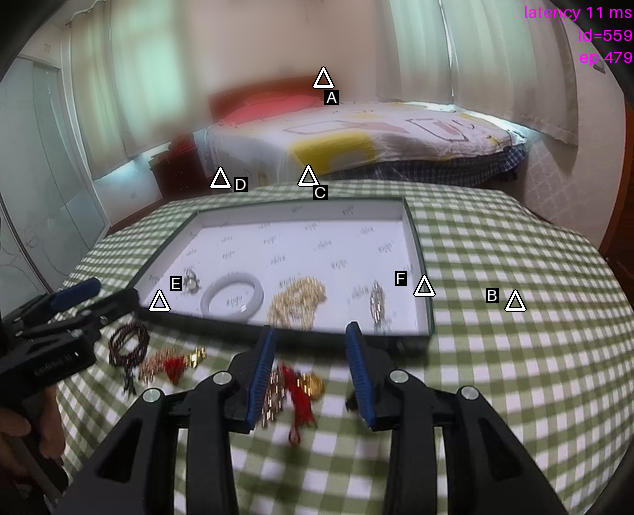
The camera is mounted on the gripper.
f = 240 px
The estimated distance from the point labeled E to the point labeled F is 12 inches.
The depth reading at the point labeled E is 11 inches.
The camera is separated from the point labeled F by 7 inches.
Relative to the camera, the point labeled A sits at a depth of 85 inches.
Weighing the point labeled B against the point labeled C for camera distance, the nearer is the point labeled B.
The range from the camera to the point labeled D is 88 inches.
